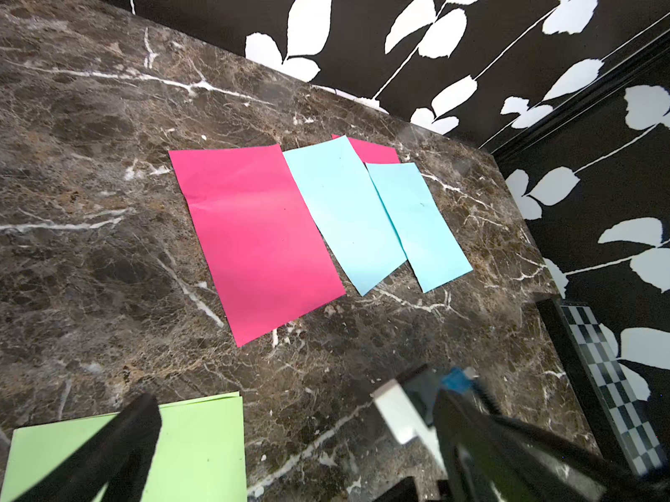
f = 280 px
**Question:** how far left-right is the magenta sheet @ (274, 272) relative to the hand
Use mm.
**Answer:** Probably 21 mm left.

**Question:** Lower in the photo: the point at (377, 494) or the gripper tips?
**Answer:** The point at (377, 494) is lower in the photo.

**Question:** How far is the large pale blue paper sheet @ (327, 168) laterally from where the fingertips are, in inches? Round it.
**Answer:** Estimate: 2 in right.

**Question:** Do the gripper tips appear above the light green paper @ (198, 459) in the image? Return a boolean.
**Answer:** True.

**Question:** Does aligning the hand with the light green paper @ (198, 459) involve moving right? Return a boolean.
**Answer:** false

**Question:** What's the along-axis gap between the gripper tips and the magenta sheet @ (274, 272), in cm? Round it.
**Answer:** 20 cm along the approach axis.

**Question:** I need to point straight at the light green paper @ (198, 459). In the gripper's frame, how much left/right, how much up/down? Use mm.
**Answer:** Go 72 mm left and 146 mm down.

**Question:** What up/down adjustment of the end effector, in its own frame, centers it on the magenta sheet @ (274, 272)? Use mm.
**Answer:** Move the gripper 78 mm down.

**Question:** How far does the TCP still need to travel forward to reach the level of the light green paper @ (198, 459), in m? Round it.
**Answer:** Looks like 0.06 m.

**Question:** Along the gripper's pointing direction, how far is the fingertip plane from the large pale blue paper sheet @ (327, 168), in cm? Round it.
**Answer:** 36 cm from the fingertips.

